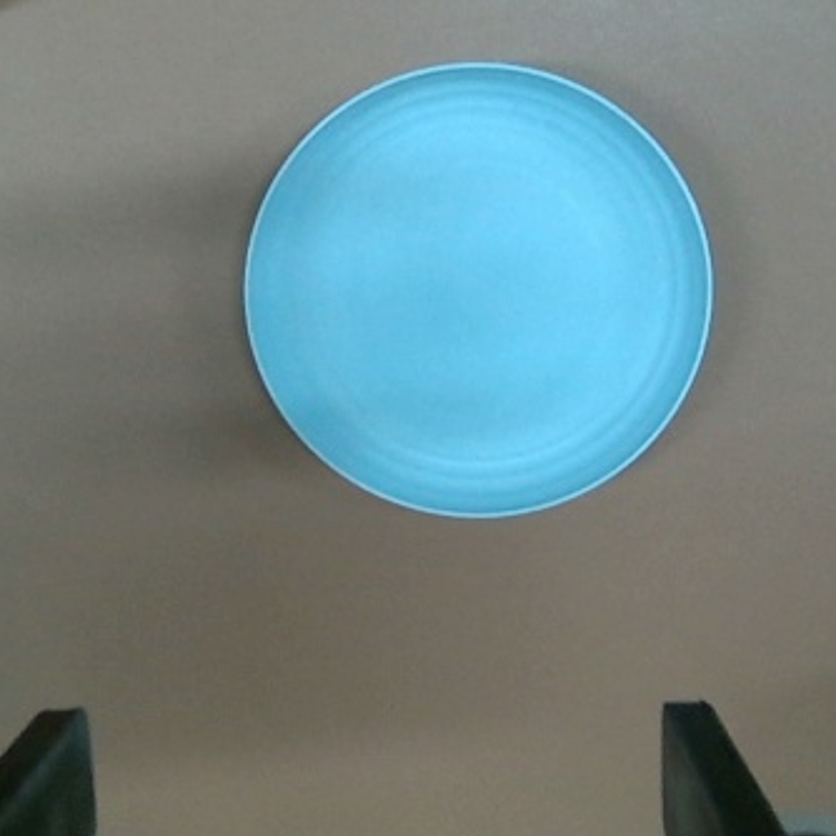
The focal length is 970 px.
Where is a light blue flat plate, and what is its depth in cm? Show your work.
Pixel: (479, 289)
Endpoints: (244, 290), (714, 290)
Size in pixels = 714 - 244 = 470 px
Real size ≈ 20.6 cm
Depth = focal length · real size / size in pixels = 970 · 20.6 / 470 = 42.5 cm
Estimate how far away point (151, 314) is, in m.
0.447
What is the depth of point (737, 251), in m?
0.428
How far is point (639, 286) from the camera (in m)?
0.429
